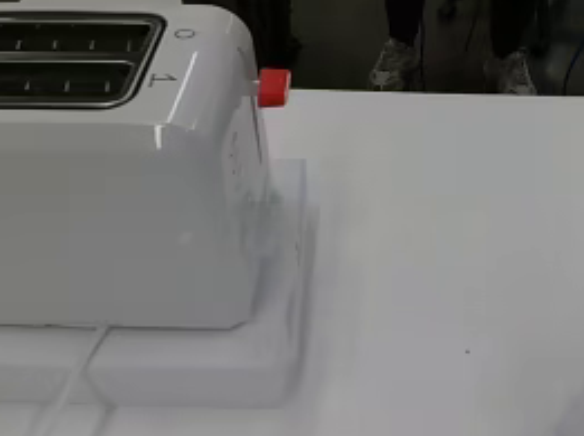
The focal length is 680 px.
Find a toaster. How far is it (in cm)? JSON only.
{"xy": [117, 175], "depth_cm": 39.3}
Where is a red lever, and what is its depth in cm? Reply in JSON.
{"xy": [274, 92], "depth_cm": 46.6}
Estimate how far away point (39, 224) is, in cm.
42.1
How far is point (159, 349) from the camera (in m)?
0.480
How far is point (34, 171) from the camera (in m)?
0.393
